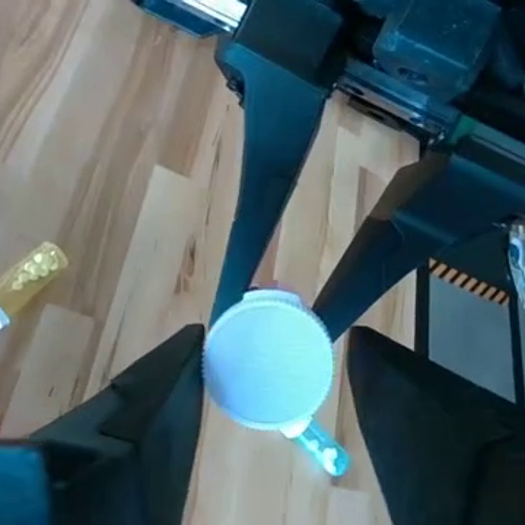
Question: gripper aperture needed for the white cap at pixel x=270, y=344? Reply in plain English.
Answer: A gripper closing on the white cap at pixel x=270, y=344 needs an opening of about 2.8 cm.

